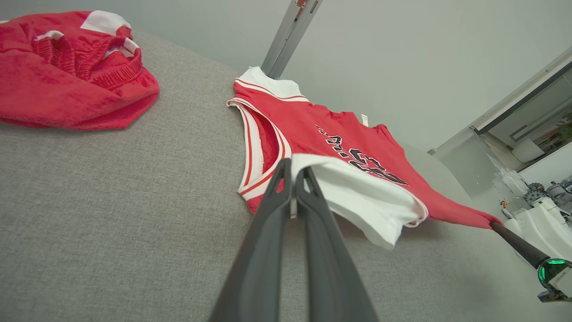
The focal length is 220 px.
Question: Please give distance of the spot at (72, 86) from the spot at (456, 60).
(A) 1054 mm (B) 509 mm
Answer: (A) 1054 mm

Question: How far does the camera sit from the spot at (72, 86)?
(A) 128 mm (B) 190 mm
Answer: (B) 190 mm

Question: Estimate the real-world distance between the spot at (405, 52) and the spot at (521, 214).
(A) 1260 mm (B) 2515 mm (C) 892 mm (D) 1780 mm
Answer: (D) 1780 mm

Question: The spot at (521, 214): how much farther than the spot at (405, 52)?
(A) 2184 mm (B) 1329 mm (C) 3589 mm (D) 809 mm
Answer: (D) 809 mm

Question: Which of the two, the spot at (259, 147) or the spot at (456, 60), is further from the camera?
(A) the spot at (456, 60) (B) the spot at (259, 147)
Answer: (A) the spot at (456, 60)

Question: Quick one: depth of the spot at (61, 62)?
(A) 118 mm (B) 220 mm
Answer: (B) 220 mm

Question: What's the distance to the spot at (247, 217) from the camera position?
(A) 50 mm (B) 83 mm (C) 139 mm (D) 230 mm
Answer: (D) 230 mm

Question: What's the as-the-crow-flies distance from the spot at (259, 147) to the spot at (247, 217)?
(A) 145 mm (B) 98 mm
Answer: (B) 98 mm

